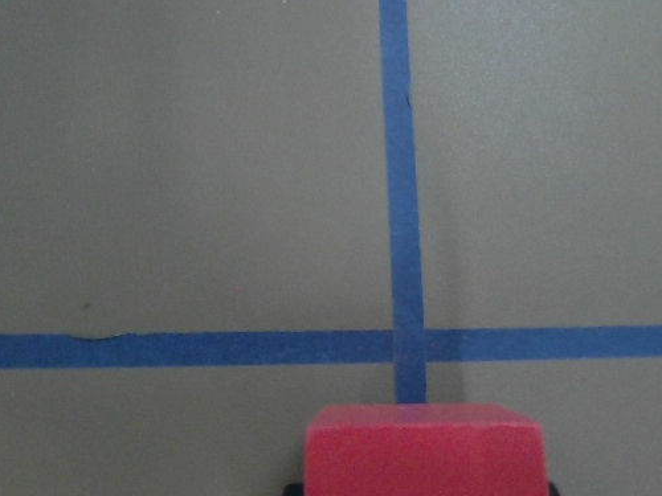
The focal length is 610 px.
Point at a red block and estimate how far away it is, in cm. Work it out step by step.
Position in the image: (426, 449)
Endpoints: (306, 449), (543, 449)
Size in the image = 543 - 306 = 237 px
True size ≈ 5.5 cm
Distance = focal length * true size / size in the image = 610 * 5.5 / 237 = 14.2 cm
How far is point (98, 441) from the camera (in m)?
0.179
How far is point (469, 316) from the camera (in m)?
0.196
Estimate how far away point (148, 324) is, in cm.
18.9
